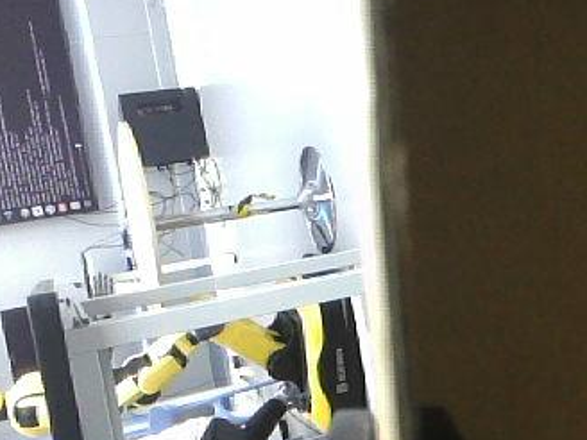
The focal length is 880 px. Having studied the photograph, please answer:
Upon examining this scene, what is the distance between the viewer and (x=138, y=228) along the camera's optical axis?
3378 mm

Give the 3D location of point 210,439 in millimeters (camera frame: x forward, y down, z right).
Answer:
(3545, 871, -327)

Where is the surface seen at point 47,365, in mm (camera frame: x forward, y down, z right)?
(1551, 248, -413)

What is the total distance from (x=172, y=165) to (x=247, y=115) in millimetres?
1116

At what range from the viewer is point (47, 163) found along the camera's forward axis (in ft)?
16.567

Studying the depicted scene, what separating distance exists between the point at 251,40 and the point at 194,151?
1.387 metres

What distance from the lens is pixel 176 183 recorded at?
5.112 m

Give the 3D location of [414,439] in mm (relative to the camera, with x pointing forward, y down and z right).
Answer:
(103, 26, 14)

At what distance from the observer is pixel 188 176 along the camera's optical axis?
5117 millimetres

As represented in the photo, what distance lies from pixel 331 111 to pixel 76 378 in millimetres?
1733

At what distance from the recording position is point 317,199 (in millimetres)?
3387

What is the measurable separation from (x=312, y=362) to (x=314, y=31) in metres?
1.201

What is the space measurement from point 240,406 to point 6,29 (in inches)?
100.60

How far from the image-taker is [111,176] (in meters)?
5.123

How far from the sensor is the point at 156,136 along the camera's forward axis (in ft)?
16.708

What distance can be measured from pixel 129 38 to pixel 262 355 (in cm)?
241.9

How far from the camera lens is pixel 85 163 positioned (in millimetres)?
5087

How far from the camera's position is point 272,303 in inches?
64.76
